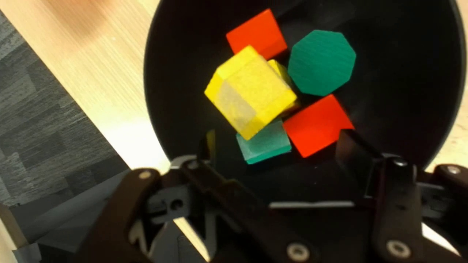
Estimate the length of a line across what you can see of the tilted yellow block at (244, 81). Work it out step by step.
True size ≈ 4.2 cm
Opposite edges: (227, 60), (273, 119)
Size in the image = √((273 - 227)² + (119 - 60)²) = 75 px
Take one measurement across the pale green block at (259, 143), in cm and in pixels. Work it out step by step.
True size ≈ 3.2 cm
Opposite edges: (241, 150), (286, 134)
Size in the image = √((286 - 241)² + (150 - 134)²) = 48 px
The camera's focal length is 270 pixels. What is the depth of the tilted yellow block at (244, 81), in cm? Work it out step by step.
Distance from the camera = focal length × true size / size in the image = 270 × 4.2 / 75 = 15.1 cm
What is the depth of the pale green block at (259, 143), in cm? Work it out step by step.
Distance from the camera = focal length × true size / size in the image = 270 × 3.2 / 48 = 18.0 cm
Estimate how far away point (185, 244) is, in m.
1.406
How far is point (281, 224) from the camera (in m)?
0.074
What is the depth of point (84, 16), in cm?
25.2
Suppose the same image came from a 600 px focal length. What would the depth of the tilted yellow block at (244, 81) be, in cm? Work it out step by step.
Distance from the camera = focal length × true size / size in the image = 600 × 4.2 / 75 = 33.6 cm
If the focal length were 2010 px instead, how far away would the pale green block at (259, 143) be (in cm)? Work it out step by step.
Distance from the camera = focal length × true size / size in the image = 2010 × 3.2 / 48 = 134.0 cm
